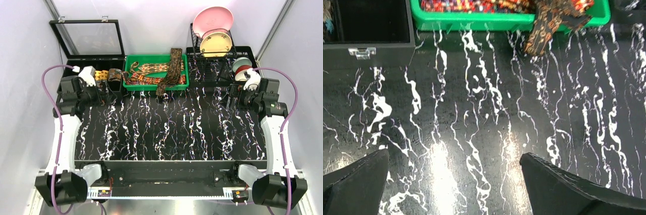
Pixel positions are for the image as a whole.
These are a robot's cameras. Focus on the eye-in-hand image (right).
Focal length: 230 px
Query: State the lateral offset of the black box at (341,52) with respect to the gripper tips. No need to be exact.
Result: Roughly 14 centimetres left for the black box at (341,52).
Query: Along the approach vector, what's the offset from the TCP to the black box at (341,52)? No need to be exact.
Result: 16 centimetres or so.
